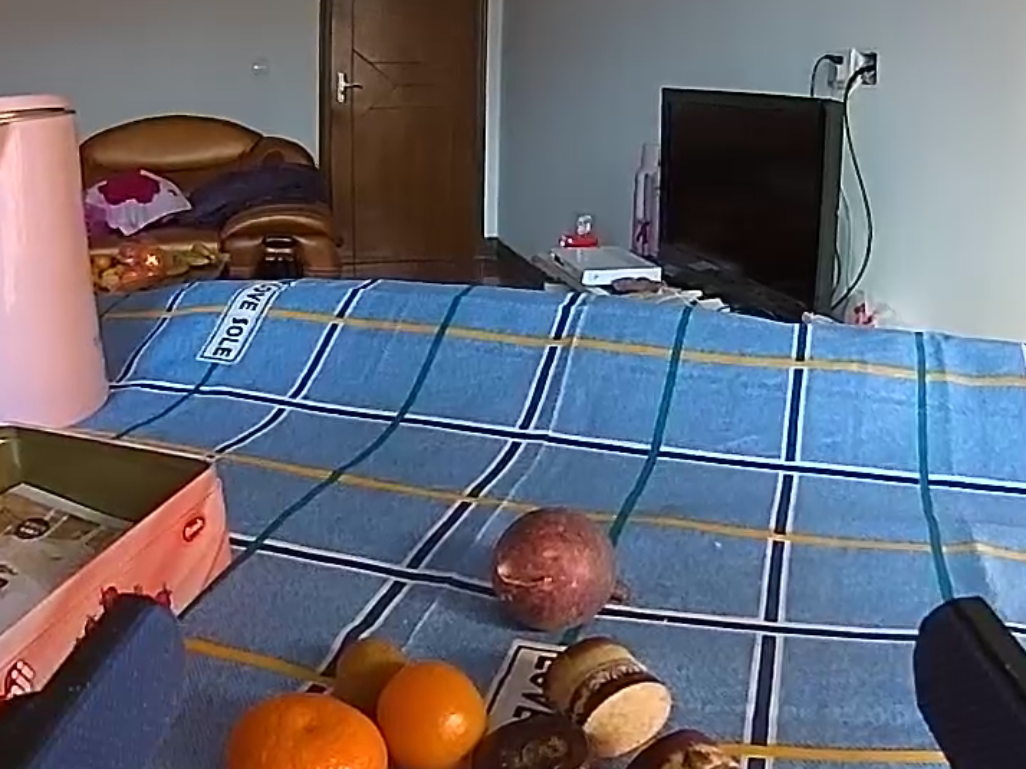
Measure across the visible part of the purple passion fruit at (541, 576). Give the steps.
True size ≈ 4.7 cm
Opposite edges: (498, 600), (608, 540)
Size in the image = √((608 − 498)² + (600 − 540)²) = 125 px
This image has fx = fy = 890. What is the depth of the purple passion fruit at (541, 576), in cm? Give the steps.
Depth = focal length × true size / size in the image = 890 × 4.7 / 125 = 33.5 cm
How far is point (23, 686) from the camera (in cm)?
23.5
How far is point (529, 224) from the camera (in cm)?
425.5
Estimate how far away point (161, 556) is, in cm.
32.1
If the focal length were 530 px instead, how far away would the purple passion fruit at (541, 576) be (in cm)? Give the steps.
Depth = focal length × true size / size in the image = 530 × 4.7 / 125 = 19.9 cm
